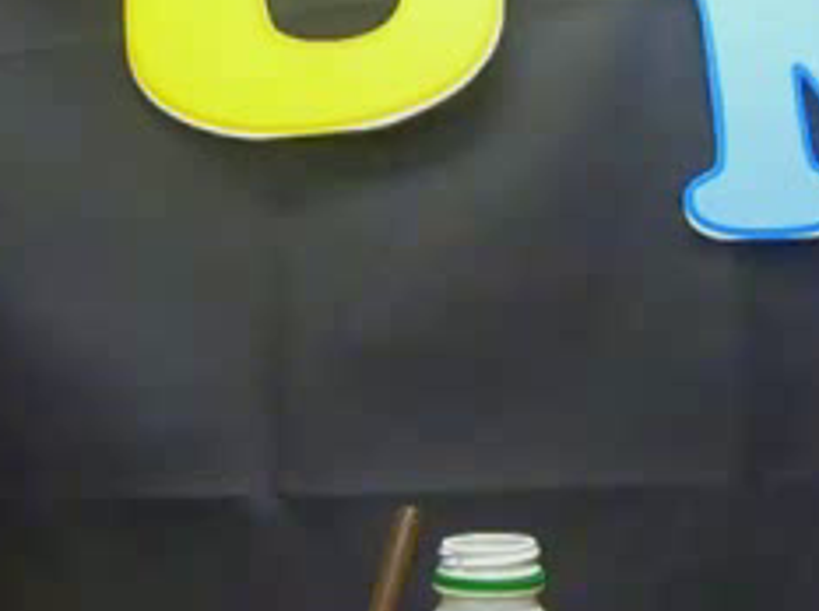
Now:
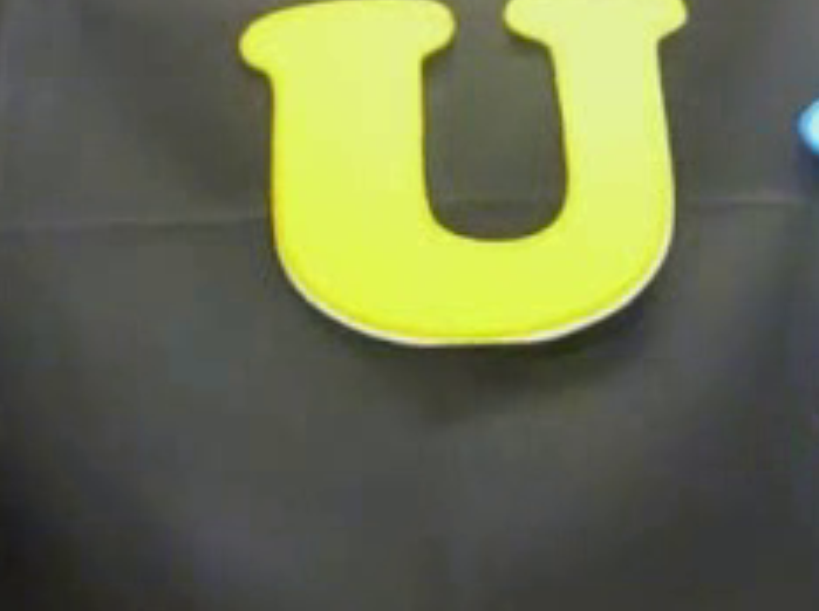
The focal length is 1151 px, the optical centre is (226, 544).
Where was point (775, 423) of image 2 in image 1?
[619, 201]
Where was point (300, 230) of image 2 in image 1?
[148, 43]
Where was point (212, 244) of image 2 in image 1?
[70, 65]
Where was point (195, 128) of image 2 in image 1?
out of view
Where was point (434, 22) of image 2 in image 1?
out of view
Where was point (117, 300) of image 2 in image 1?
out of view
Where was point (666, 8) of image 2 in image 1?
out of view
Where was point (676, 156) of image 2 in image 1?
out of view
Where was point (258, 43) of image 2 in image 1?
out of view
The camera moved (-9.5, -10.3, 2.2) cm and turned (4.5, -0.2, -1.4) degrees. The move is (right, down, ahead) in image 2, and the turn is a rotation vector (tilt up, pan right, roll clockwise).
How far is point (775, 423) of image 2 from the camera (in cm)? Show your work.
Same point in image 1: (619, 201)
Lens distortion: too large to triangulate
Estimated depth: about 68.5 cm
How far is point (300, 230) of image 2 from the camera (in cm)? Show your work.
Same point in image 1: (148, 43)
Lens distortion: too large to triangulate
Estimated depth: about 77.5 cm
